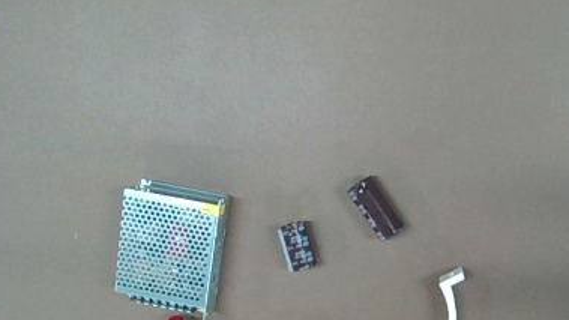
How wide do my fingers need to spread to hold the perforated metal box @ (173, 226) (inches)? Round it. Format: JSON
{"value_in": 4}
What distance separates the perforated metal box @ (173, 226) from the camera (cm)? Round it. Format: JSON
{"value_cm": 58}
